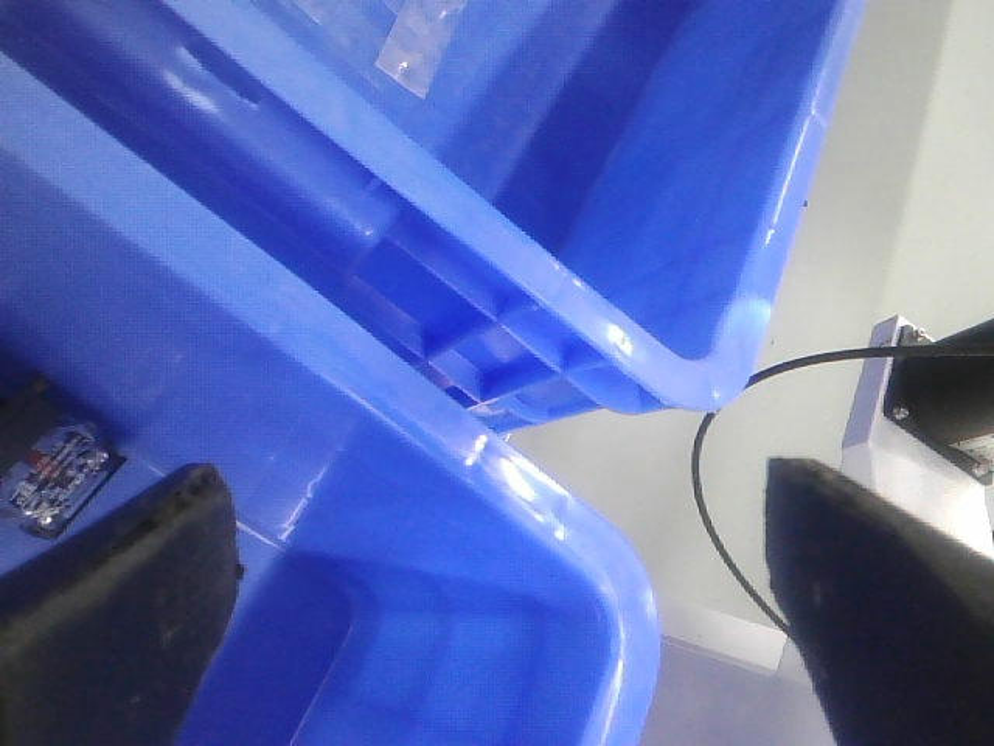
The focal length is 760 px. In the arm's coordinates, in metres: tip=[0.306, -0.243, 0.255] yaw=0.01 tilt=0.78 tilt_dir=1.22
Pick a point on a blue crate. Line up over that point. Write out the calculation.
Blue crate: at (432, 597)
Spot straight below the gripper: (302, 599)
Offset right in the image ≈ 0.034 m
Offset up in the image ≈ 0.000 m
Image right, in the arm's axes = (cos(yaw), sin(yaw)) = (cos(0.01), sin(0.01)) = (1.000, 0.010)
Image up, in the arm's axes = (-sin(yaw), cos(yaw)) = (-0.010, 1.000)
Move = offset right × image right + offset up × image up = 0.034 × (1.000, 0.010) + 0.000 × (-0.010, 1.000) = (0.034, 0.000) m
Goal = tip + move = (0.306, -0.243) + (0.034, 0.000) = (0.340, -0.243) m
Distance to move = √(0.034² + 0.000²) = 0.034 m
Lined up before moving (within 0.02 m)? 0.034 ≥ 0.02, so no
